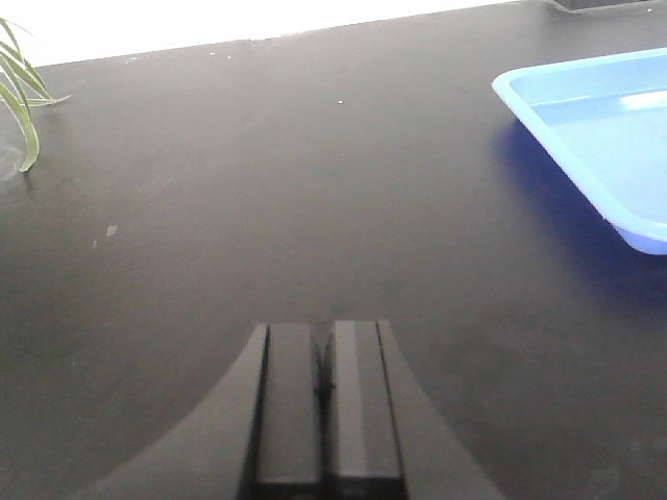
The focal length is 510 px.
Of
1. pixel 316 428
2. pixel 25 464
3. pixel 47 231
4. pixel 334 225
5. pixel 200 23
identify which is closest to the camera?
pixel 316 428

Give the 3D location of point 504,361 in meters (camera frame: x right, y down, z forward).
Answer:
(0.091, 0.066, 0.256)

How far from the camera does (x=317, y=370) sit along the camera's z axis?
9.6cm

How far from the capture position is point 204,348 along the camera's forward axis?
0.289m

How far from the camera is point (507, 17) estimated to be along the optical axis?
0.704 metres

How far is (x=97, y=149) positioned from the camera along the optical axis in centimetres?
52.9

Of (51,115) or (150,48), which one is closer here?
(51,115)

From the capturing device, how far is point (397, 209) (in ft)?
1.221

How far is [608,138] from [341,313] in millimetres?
269

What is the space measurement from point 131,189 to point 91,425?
24.1cm

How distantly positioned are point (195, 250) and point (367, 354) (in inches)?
11.28

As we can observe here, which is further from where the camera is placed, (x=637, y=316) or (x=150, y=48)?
(x=150, y=48)

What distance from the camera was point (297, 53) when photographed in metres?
0.699

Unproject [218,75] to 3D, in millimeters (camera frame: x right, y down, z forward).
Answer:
(-137, -201, 669)

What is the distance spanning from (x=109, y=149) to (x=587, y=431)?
481mm

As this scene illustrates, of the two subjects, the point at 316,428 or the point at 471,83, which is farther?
the point at 471,83

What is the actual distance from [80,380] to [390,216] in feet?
0.725

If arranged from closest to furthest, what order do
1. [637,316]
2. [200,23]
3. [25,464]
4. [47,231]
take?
[25,464]
[637,316]
[47,231]
[200,23]

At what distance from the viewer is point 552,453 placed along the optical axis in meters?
0.217

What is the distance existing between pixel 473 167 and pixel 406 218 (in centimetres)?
8.3

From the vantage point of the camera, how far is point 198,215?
403 mm

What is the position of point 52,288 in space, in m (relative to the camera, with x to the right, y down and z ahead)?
(-0.185, 0.040, 0.351)

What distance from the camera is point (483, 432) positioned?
0.747 ft
